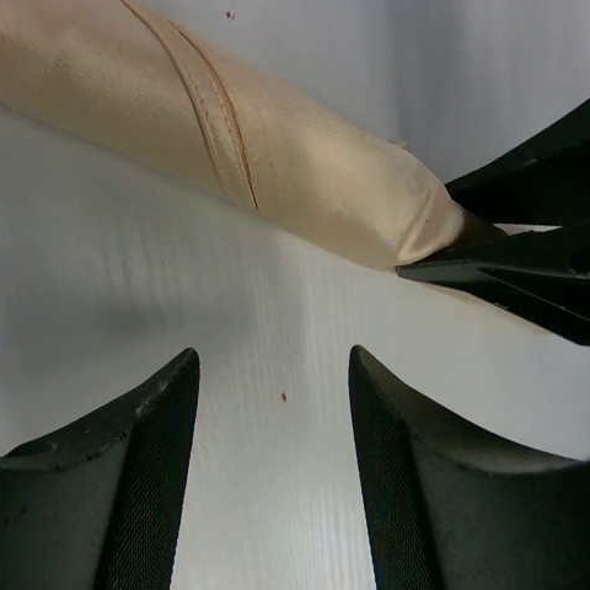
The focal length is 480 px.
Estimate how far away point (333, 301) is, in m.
0.20
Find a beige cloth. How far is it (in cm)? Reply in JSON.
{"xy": [105, 70], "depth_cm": 12.5}
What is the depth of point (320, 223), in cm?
17.2
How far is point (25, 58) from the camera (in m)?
0.12
